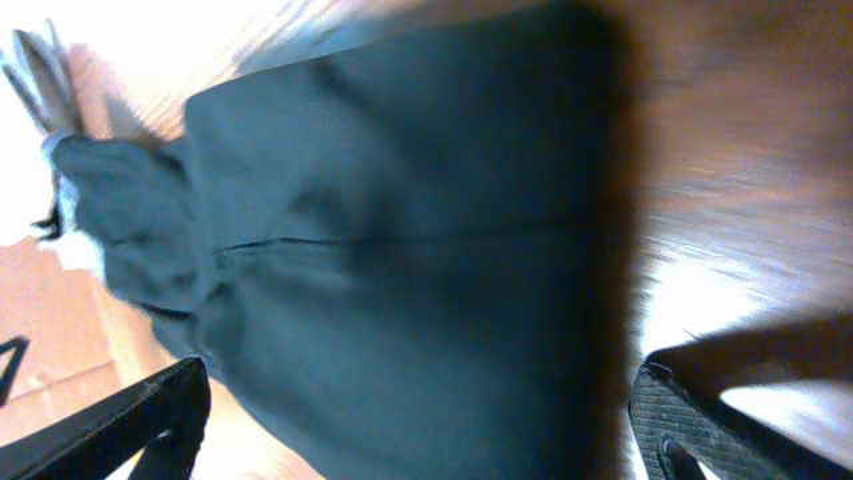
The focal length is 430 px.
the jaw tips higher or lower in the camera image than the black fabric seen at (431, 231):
lower
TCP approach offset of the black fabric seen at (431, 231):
2.8 centimetres
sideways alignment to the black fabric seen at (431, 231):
0.2 centimetres to the right
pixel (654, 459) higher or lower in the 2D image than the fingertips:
lower
